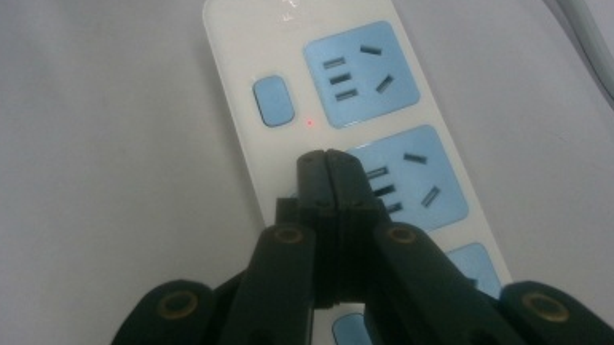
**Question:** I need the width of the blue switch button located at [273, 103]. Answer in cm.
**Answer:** ~1 cm

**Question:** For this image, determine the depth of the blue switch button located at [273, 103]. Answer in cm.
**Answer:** ~12 cm

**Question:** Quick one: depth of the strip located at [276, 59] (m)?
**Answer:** ~0.12 m

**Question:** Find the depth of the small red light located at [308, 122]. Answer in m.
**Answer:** ~0.12 m

